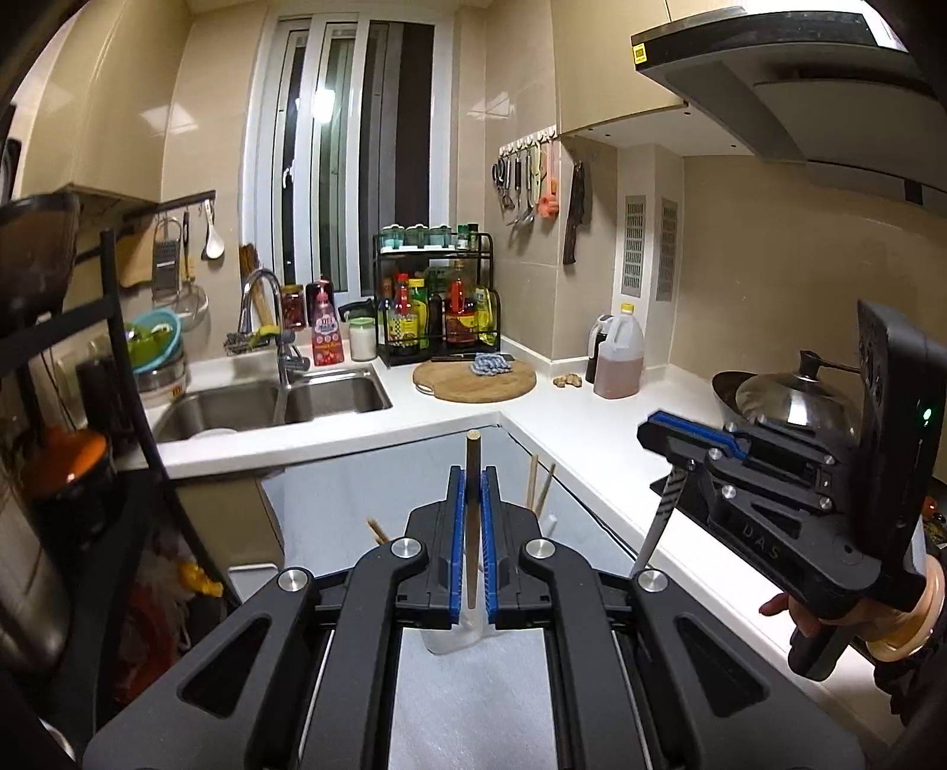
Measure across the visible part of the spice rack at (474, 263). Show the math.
Actual size ≈ 41.1 cm
Edge pixels: (375, 301), (497, 293)
Apparent size = √((497 - 375)² + (301 - 293)²) = 122 px
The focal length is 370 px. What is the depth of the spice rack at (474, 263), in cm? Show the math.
Distance = focal length · actual size / apparent size = 370 · 41.1 / 122 = 124.6 cm
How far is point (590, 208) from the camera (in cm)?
89.6
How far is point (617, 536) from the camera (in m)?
0.526
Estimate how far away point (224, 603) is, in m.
0.646
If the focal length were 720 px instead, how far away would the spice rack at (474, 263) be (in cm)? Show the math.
Distance = focal length · actual size / apparent size = 720 · 41.1 / 122 = 242.6 cm
